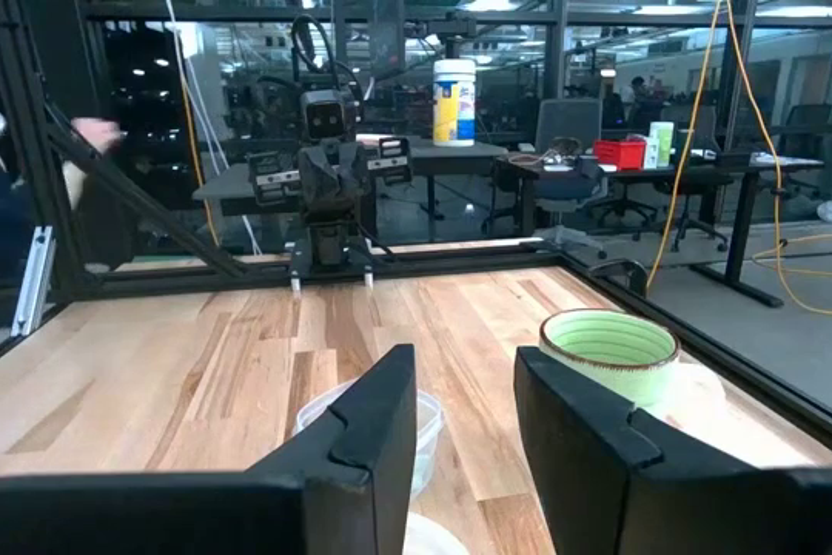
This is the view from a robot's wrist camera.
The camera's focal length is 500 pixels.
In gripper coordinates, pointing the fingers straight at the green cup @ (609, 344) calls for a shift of 12.4 cm to the right and 11.7 cm down.
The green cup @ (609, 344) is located 28.5 cm from the end effector's fingertips.
